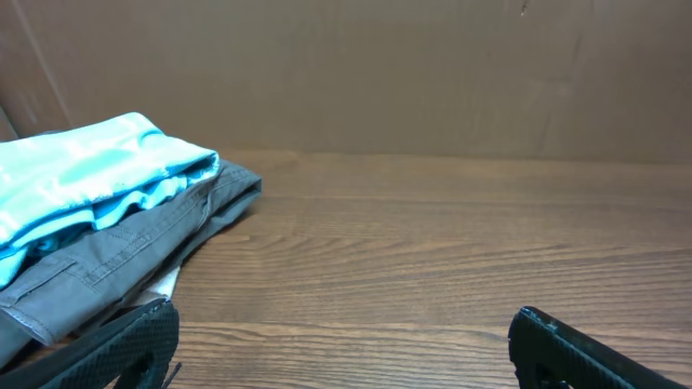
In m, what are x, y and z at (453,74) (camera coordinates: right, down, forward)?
(0.165, -0.191, 0.547)

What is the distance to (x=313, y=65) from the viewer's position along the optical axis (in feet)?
1.760

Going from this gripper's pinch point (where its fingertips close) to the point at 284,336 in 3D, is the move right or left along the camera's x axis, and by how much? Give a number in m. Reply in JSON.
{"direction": "left", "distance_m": 0.051}

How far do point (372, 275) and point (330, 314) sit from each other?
0.219 ft

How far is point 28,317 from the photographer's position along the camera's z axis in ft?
0.722

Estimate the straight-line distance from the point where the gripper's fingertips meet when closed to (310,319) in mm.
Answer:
222

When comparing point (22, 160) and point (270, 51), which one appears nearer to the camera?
point (22, 160)

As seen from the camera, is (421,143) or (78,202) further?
(421,143)

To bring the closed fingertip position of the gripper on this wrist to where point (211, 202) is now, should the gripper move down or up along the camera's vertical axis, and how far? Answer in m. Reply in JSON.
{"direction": "up", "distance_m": 0.027}

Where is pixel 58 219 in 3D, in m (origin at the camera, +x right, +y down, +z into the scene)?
(-0.222, 0.018, 0.267)

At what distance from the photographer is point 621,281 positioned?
1.179 ft

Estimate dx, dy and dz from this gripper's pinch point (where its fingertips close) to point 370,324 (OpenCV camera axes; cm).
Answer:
(2.0, 7.7, 20.6)

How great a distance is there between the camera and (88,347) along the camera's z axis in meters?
0.065

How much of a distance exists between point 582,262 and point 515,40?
1.099 feet

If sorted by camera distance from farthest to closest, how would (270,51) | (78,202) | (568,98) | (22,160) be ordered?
(568,98), (270,51), (22,160), (78,202)

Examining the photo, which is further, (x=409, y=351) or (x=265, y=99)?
(x=265, y=99)

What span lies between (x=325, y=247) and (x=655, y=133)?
623mm

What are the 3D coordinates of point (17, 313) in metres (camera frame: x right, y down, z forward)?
(-0.208, 0.074, 0.219)

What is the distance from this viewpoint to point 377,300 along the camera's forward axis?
325 millimetres

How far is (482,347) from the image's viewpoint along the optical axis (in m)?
0.286

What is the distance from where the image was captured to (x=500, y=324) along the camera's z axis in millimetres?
306

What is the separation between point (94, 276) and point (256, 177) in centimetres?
19.4

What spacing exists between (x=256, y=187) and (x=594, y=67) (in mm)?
545

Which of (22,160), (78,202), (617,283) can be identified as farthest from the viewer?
(617,283)

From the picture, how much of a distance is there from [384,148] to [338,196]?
170mm

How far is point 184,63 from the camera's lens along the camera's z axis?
1.747 feet

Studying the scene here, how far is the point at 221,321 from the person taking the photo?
11.68 inches
